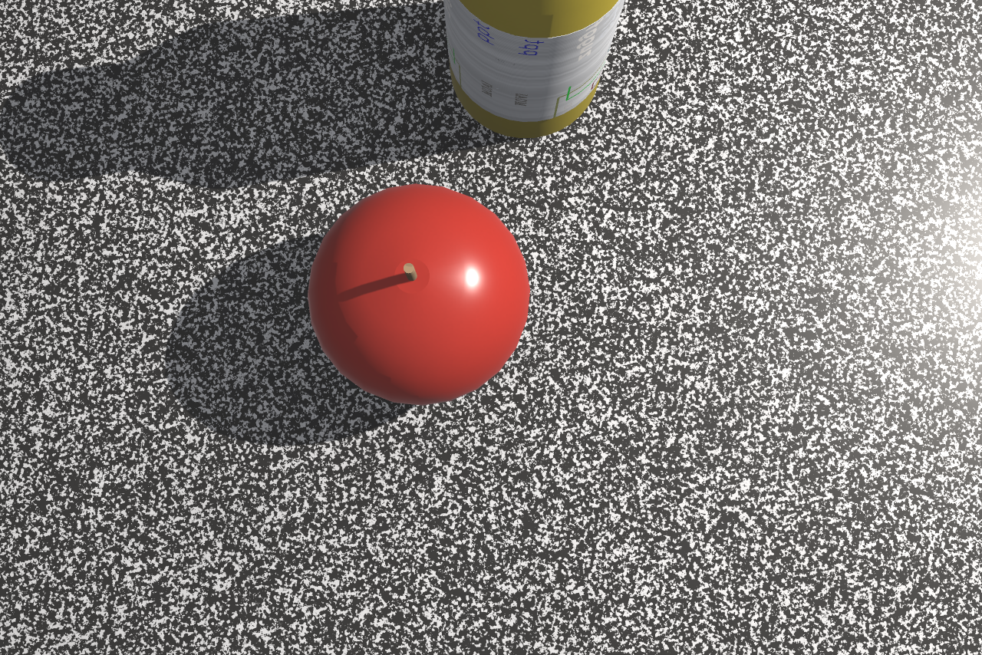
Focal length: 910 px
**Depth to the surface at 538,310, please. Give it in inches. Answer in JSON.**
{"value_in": 11.2}

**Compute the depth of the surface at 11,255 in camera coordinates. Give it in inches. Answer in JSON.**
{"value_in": 11.2}

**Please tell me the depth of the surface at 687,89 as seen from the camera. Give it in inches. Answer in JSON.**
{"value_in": 11.5}

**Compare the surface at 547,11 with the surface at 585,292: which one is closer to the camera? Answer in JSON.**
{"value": "surface at 547,11"}

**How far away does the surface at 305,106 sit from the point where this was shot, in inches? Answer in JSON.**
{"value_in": 11.5}

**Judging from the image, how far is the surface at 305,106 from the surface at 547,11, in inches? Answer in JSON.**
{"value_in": 4.4}

